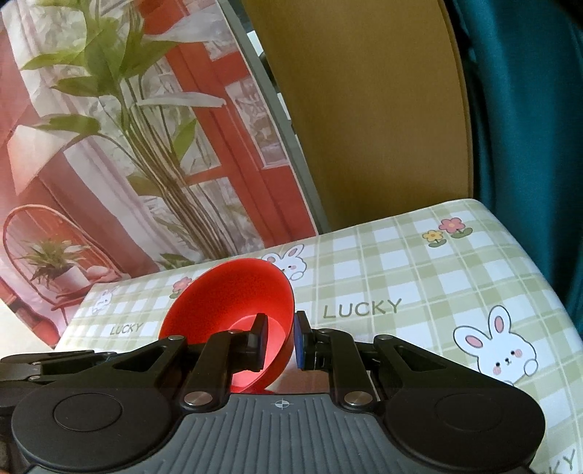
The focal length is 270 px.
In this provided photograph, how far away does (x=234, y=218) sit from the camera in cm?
50.2

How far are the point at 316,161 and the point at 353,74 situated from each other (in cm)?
17.6

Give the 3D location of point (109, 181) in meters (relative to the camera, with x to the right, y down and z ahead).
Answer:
(-0.333, -0.144, 0.453)

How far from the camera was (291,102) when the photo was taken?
1.371 feet

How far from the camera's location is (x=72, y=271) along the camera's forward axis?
63.9cm

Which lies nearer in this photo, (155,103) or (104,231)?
(155,103)

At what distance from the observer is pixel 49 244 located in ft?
1.820

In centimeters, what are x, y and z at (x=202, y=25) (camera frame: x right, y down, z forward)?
(-10.8, -32.6, 27.8)

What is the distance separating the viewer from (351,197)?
19.66 inches

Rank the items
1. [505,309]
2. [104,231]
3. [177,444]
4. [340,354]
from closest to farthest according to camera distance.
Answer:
[177,444], [340,354], [505,309], [104,231]

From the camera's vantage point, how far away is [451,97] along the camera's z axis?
0.313 metres

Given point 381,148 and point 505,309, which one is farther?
point 381,148

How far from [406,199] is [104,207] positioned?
2.007 feet

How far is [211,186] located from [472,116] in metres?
0.472

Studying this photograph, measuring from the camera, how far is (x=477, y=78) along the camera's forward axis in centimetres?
26.5

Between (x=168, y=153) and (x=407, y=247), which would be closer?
(x=407, y=247)

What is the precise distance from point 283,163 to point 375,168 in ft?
0.551

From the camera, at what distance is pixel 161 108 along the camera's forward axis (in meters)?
0.364

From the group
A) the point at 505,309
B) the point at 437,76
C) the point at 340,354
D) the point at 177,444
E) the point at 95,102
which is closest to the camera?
the point at 177,444

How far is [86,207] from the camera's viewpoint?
49.1 centimetres

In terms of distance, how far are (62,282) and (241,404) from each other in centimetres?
91.3

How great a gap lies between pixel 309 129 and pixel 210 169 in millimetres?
184

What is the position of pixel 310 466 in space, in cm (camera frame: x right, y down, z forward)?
(0.6, 3.7, 3.7)
